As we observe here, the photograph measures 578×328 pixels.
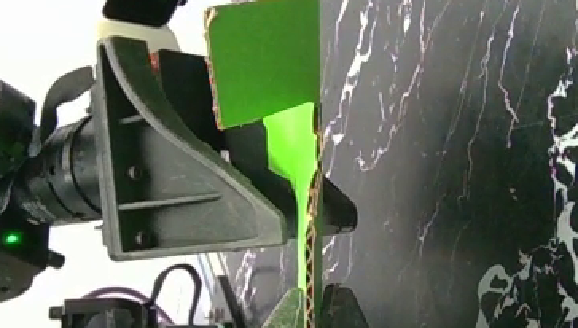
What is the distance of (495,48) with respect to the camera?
0.268m

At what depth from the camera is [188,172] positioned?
298 millimetres

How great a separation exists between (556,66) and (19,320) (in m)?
0.470

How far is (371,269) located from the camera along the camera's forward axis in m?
0.359

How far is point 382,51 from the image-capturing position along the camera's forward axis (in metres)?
0.370

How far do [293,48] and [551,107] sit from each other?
0.128 metres

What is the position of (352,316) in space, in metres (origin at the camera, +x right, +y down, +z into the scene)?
(0.011, 0.026, 0.118)

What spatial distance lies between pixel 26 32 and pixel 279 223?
0.587 metres

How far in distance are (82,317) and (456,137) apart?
0.387 metres

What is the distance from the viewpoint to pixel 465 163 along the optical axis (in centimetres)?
28.0

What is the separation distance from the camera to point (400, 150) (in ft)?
1.113

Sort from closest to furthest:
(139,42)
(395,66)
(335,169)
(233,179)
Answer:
1. (233,179)
2. (139,42)
3. (395,66)
4. (335,169)

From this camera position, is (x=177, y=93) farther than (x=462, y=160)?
Yes

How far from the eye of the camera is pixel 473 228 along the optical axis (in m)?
0.270

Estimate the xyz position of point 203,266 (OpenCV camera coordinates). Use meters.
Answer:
(-0.096, 0.118, 0.794)

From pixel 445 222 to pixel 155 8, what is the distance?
18.5cm

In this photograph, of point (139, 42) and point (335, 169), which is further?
point (335, 169)

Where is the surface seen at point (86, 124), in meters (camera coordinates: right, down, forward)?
(-0.099, -0.019, 0.356)

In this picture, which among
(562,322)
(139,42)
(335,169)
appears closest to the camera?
(562,322)

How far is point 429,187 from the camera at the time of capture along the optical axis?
1.009 feet

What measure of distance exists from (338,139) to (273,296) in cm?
16.3

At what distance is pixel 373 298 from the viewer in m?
0.353
